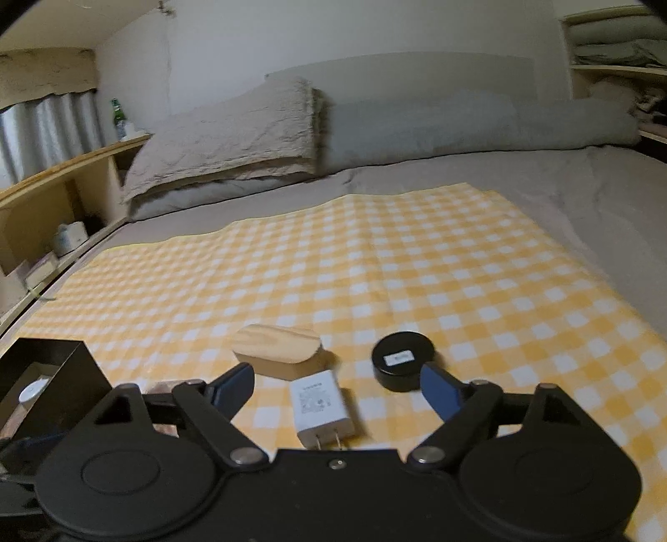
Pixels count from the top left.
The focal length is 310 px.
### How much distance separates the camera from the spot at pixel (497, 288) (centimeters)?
Approx. 29.1 centimeters

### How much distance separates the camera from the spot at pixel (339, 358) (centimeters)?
Approx. 25.8 centimeters

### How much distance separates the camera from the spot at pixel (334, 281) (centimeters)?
Approx. 36.5 centimeters

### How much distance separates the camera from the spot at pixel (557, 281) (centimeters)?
Approx. 27.2 centimeters

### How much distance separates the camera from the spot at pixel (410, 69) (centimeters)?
Approx. 98.5 centimeters

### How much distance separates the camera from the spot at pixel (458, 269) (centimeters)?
Approx. 34.0 centimeters

